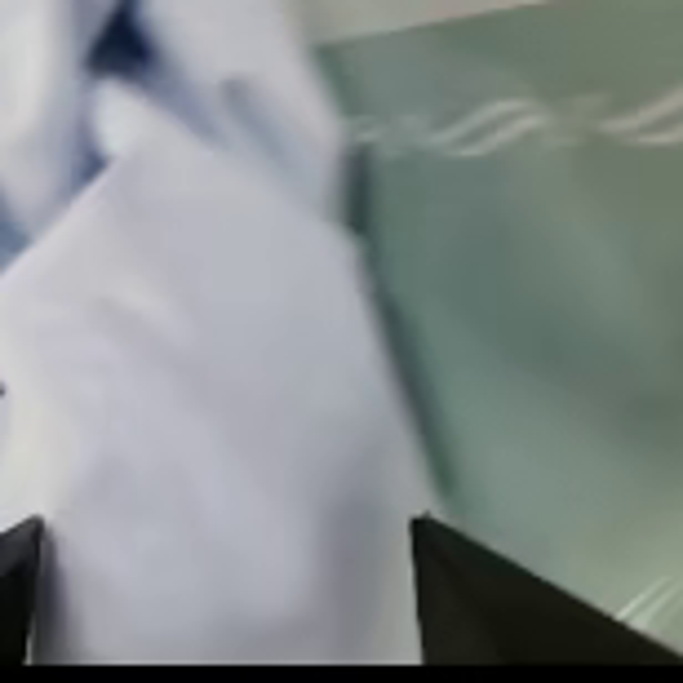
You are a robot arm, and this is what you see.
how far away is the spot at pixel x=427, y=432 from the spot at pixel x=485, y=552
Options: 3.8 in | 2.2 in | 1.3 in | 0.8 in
1.3 in

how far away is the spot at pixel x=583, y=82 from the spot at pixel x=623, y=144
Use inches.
0.5 in

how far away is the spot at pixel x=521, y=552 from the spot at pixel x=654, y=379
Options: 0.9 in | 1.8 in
1.8 in

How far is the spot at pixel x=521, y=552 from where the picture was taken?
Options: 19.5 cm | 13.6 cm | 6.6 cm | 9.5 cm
19.5 cm

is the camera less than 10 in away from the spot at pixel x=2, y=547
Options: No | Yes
Yes

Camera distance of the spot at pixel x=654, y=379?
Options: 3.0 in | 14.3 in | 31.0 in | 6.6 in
6.6 in

